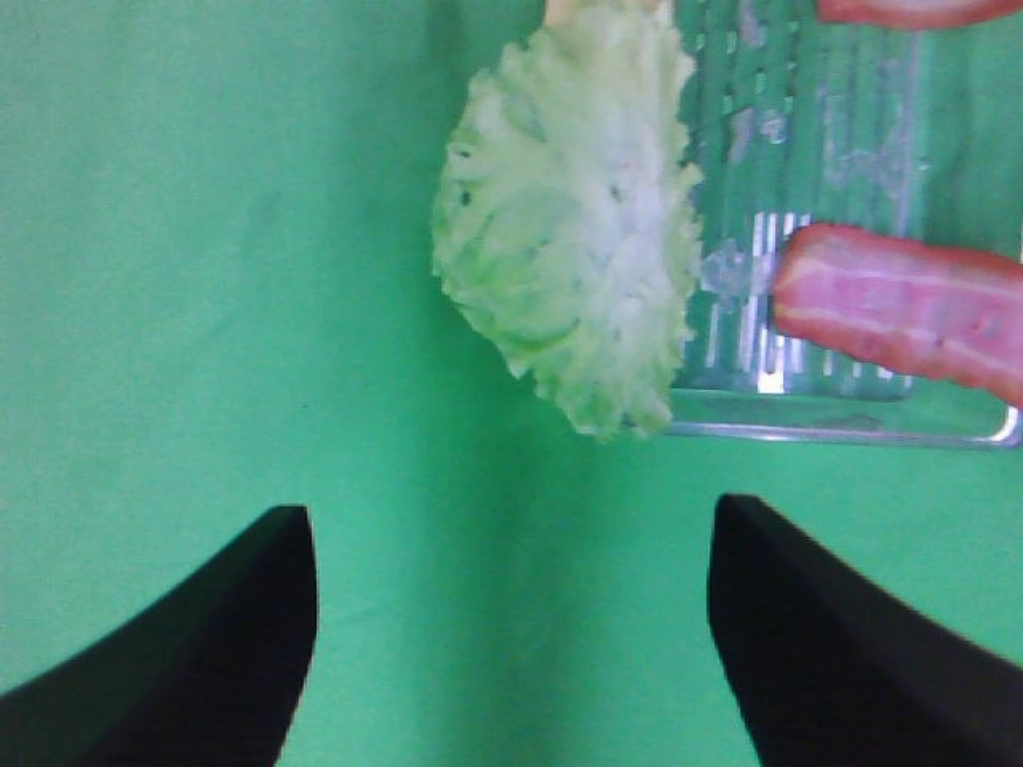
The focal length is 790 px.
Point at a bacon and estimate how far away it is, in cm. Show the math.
Pixel: (911, 307)
Endpoints: (890, 369), (926, 245)
Size in pixels = sqrt((926 - 890)**2 + (369 - 245)**2) = 129 px
True size ~ 4.3 cm
Depth = focal length * true size / size in pixels = 790 * 4.3 / 129 = 26.3 cm
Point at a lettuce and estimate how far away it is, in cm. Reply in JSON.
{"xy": [566, 227], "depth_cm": 20.8}
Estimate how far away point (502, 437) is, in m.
0.27
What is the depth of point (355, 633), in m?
0.27
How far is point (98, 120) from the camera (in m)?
0.25
